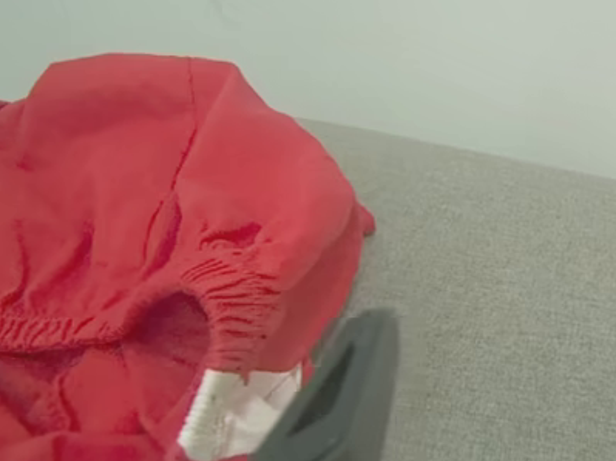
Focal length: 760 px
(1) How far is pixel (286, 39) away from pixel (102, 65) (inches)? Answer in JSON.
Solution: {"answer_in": 14.2}
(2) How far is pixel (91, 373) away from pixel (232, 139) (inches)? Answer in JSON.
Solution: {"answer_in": 4.0}
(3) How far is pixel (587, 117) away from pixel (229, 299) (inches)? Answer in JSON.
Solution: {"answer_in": 19.6}
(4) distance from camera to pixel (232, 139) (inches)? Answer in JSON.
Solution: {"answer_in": 11.8}
